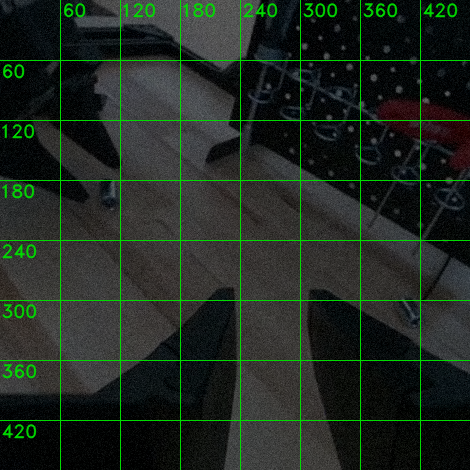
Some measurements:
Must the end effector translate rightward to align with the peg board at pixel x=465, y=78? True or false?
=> True.
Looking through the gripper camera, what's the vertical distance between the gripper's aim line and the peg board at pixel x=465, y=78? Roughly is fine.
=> 6 cm up.
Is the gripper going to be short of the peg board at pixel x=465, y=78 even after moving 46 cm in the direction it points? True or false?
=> False.
